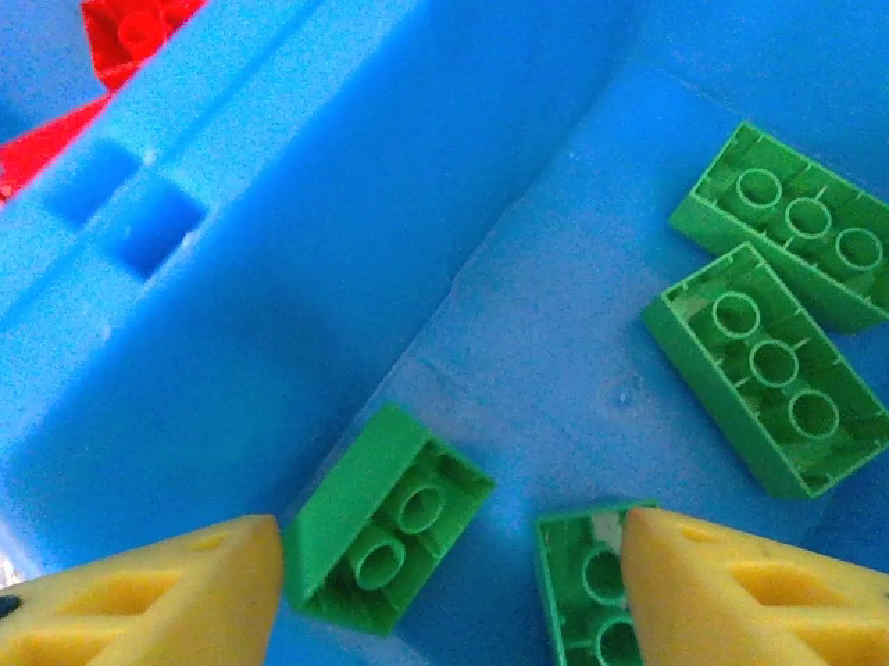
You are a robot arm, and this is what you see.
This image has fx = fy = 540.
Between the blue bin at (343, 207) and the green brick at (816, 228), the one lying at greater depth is the green brick.
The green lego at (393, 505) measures 4.8 cm across.
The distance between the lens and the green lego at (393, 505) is 12.7 cm.
